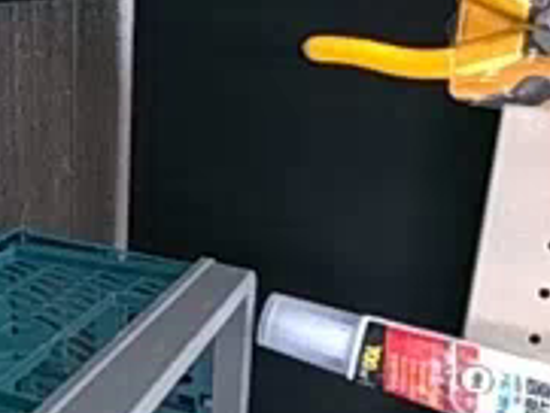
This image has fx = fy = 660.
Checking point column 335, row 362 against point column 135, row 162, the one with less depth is point column 335, row 362.
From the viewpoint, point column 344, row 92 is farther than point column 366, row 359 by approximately 11.3 cm.
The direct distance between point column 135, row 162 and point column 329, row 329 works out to 24.3 cm.
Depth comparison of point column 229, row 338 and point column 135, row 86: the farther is point column 135, row 86.
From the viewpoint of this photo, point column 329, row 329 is 34.5 cm away.
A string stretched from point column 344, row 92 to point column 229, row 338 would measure 18.5 cm.
